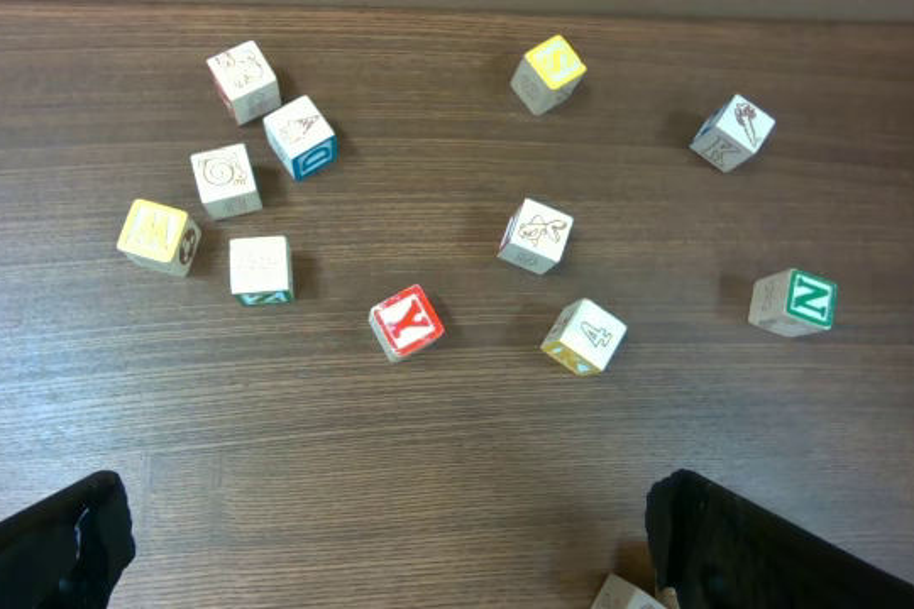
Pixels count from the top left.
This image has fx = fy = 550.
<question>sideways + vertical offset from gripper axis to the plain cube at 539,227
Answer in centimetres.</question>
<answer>7.9 centimetres to the right / 2.5 centimetres down</answer>
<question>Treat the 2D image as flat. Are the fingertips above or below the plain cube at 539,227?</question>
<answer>below</answer>
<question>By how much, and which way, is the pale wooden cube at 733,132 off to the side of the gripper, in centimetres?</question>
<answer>20.7 centimetres to the right</answer>
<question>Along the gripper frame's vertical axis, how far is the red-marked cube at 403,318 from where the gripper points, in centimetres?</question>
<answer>6.2 centimetres down</answer>
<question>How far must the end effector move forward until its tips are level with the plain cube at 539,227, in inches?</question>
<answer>9.0 inches</answer>
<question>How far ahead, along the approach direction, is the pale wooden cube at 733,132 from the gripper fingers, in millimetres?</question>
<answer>280 millimetres</answer>
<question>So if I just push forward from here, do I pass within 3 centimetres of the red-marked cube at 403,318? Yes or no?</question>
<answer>no</answer>
